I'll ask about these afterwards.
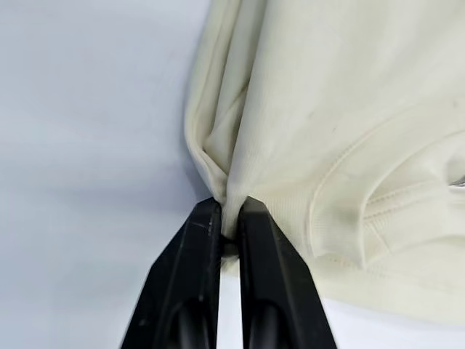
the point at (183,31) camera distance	85 mm.
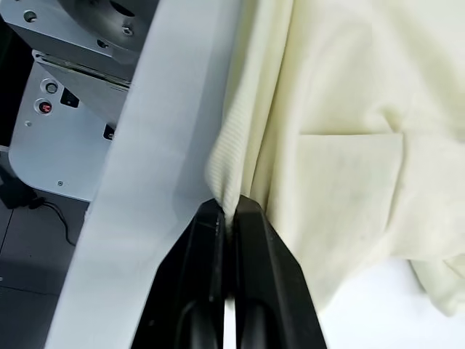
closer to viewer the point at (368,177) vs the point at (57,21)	The point at (368,177).
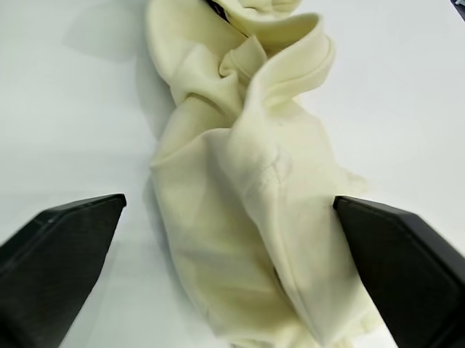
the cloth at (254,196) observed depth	78 mm.
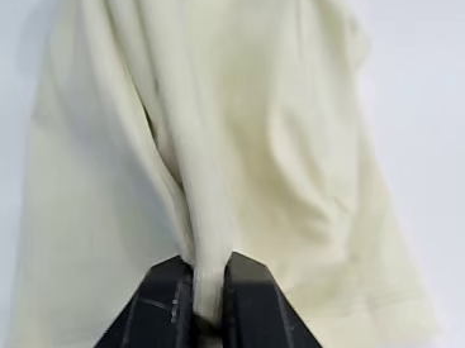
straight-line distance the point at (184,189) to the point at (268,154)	104 mm.
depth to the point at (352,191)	190 mm.
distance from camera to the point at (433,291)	175 mm.
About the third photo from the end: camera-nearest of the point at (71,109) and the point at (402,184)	The point at (402,184).
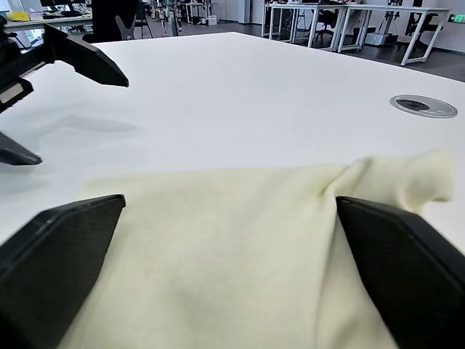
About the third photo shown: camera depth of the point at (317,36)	96 mm.
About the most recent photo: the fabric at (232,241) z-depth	86 mm.
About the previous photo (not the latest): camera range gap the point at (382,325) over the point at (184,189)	74 mm.
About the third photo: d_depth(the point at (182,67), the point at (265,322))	36 mm.
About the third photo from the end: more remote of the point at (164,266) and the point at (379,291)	The point at (164,266).
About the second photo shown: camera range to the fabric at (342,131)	108 mm.
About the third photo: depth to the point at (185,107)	111 mm.
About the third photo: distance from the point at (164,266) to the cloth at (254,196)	64 mm.
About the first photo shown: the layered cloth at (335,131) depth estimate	93 mm.
